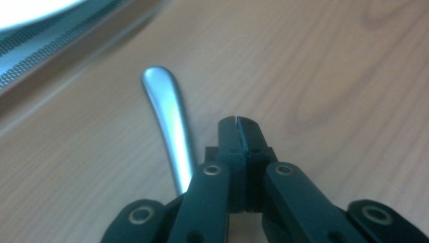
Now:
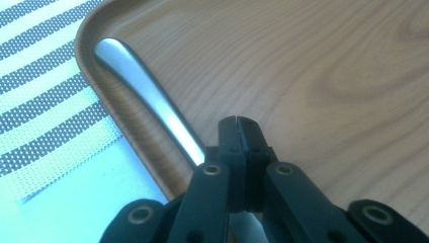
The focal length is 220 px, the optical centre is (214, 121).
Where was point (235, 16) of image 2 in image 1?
[92, 141]
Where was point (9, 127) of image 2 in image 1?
out of view
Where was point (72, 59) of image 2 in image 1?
out of view
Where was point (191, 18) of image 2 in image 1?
[34, 156]
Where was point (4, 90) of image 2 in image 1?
out of view
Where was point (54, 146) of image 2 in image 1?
out of view
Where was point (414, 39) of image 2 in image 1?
[307, 126]
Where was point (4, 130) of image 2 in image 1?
out of view
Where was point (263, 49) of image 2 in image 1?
[129, 180]
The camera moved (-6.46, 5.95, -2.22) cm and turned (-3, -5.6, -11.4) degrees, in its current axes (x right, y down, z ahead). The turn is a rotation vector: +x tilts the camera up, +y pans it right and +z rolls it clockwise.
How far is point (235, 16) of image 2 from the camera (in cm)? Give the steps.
Same point in image 1: (92, 141)
Lens distortion: small
Without the rotation = (92, 141) rotated by (3, 5.6, 11.4) degrees = (118, 108)
Shift in x = 118 − 235 = -117 px
Pixels from centre = 118 − 214 = -96 px
Depth = (focal length × move right − pixels from centre × move ahead) / shift = (220 × (-6.46) − (-96) × (-2.22)) / (-117) = (-1421.2 − 213.12) / (-117) = -1634.32 / (-117) = 14.0 cm
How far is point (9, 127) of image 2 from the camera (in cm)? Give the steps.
Same point in image 1: out of view, so can't triangulate
Depth ≈ 11.6 cm
